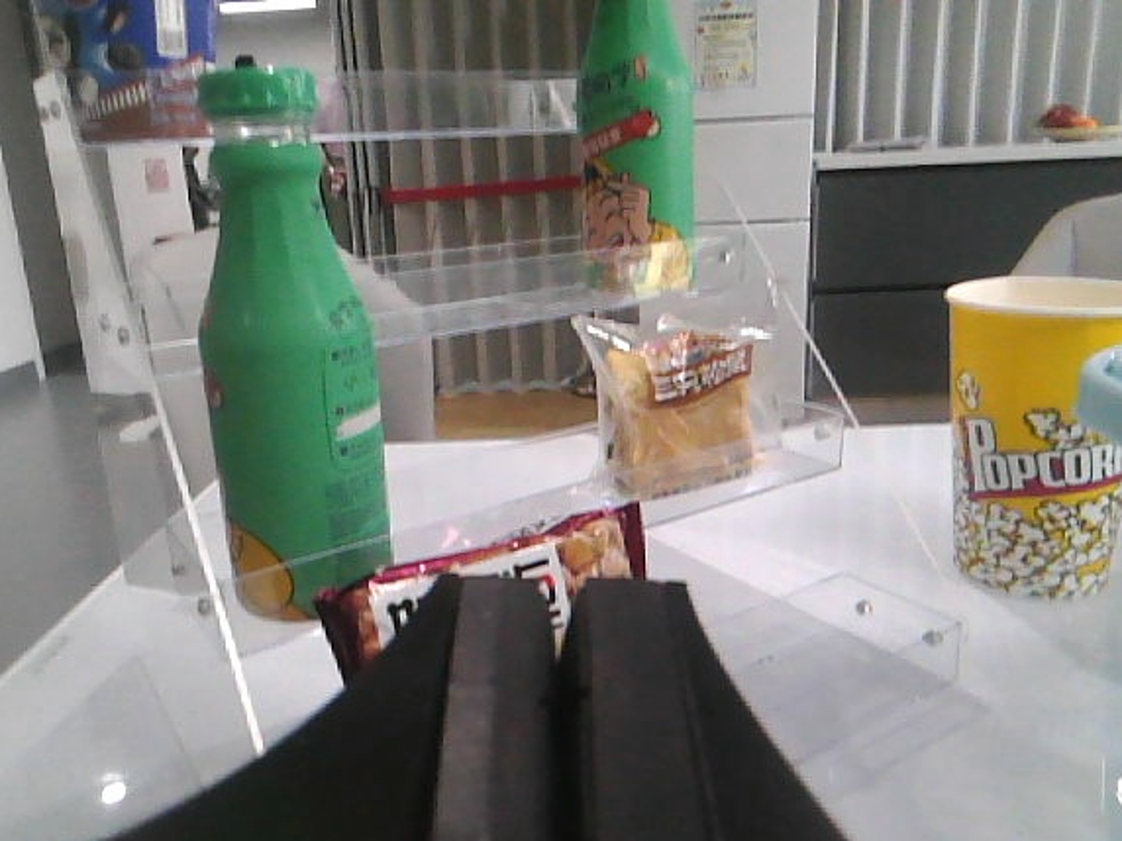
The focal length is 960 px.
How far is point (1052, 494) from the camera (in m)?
0.56
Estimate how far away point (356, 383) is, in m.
0.37
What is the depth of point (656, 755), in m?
0.08
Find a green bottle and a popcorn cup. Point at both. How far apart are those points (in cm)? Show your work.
Green bottle: pixel (289, 357), depth ≈ 35.4 cm
Popcorn cup: pixel (1038, 479), depth ≈ 55.7 cm
Offset in the image plane ≈ 37.8 cm
Depth offset = 55.7 - 35.4 = 20.3 cm
Straight-line distance = √(offset in the image plane² + depth offset²) = √(37.8² + 20.3²) = 42.9 cm
